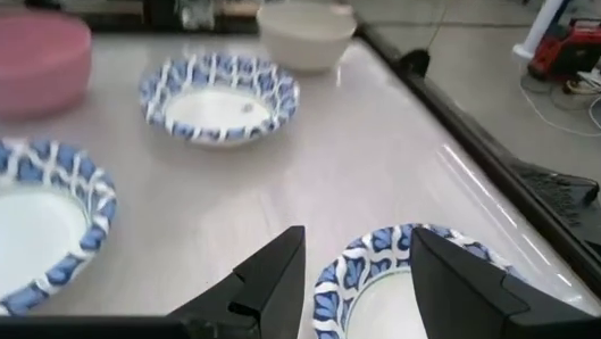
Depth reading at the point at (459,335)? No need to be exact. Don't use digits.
Three inches
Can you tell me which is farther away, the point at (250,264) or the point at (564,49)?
The point at (564,49)
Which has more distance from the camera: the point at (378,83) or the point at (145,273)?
The point at (378,83)
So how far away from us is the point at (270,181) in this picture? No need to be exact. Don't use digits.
Fourteen inches
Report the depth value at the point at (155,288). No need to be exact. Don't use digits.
Ten inches
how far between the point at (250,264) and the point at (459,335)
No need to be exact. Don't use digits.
Two inches
